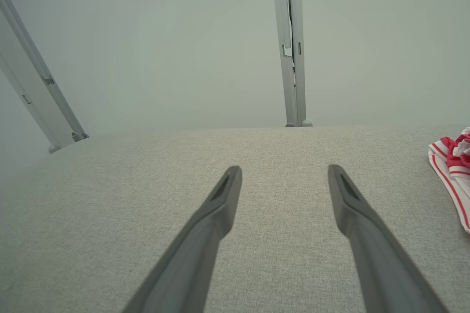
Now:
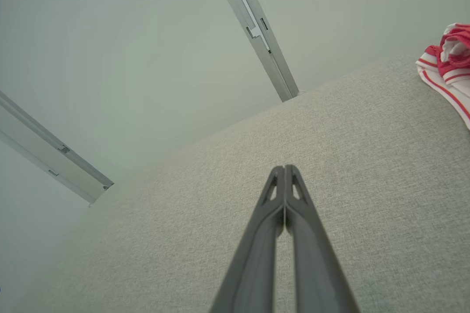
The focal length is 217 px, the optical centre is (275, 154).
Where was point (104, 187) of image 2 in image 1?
[73, 134]
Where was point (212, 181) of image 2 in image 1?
[206, 180]
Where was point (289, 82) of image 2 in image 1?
[300, 108]
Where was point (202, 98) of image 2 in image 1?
[212, 89]
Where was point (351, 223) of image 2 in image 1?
[340, 275]
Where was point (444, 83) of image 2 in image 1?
[448, 174]
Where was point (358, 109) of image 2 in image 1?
[367, 166]
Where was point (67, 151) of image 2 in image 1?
[51, 83]
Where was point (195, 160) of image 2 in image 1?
[191, 151]
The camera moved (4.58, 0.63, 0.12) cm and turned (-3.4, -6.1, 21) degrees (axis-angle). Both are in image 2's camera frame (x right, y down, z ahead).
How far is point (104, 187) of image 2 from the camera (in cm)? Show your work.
Match in image 1: (73, 134)
Lens distortion: too large to triangulate
Depth by eye ≈ 106.8 cm
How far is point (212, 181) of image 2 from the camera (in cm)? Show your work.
Match in image 1: (206, 180)
Lens distortion: small
Corrected for the turn = (206, 180) rotated by (3.4, 6.1, -21) degrees = (242, 185)
Disparity in x = 242 - 212 = 30 px
Pixels from centre = 242 - 275 = -33 px
Depth = (focal length * move right - pixels from centre * move ahead) / disparity = (217 * 4.58 - (-33) * 0.12) / 30 = (993.86 - (-3.96)) / 30 = 997.82 / 30 = 33.3 cm
